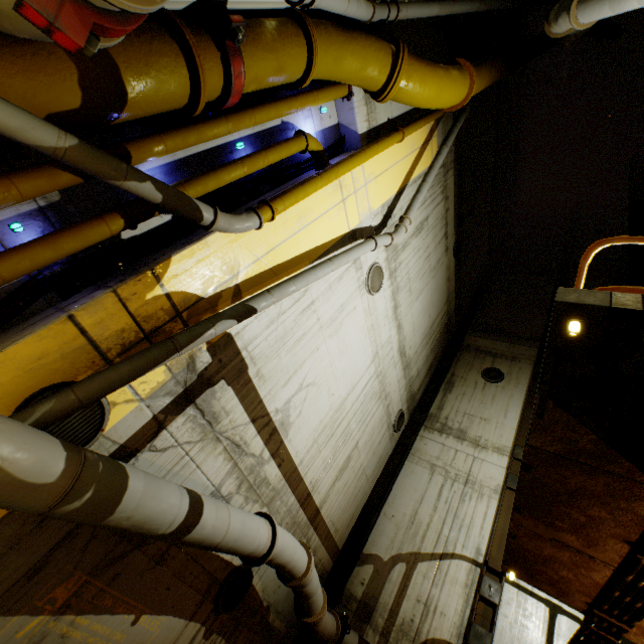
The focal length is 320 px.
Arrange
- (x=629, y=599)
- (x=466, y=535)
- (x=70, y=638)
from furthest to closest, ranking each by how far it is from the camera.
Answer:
(x=466, y=535)
(x=629, y=599)
(x=70, y=638)

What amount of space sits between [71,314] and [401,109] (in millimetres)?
8123

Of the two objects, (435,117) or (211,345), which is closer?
(211,345)

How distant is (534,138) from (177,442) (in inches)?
1181

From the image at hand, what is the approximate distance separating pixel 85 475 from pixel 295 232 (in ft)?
14.2

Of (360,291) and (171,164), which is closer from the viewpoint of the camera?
(171,164)

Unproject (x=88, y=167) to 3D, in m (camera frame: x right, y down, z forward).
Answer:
(-2.04, -1.35, 2.80)

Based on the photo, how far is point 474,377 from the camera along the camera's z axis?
13.2 metres

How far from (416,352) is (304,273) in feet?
24.9

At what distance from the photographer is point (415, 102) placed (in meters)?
6.39

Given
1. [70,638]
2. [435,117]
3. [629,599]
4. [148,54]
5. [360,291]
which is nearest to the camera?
[148,54]

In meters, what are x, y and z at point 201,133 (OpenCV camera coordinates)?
(-1.48, -2.33, 3.97)

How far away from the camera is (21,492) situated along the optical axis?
84.0 inches

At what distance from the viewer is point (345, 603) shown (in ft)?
27.7

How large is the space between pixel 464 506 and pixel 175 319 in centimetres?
988

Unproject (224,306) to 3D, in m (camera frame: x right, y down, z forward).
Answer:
(-1.40, -0.22, 4.64)

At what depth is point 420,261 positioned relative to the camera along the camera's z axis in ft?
34.0

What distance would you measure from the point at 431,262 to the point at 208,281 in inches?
347

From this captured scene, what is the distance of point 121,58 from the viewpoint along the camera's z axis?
2951mm

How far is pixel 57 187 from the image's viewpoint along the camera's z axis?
3014 millimetres

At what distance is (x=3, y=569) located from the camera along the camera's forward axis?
10.2ft

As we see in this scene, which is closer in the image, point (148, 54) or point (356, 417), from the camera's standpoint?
point (148, 54)

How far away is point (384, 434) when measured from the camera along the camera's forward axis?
10469mm
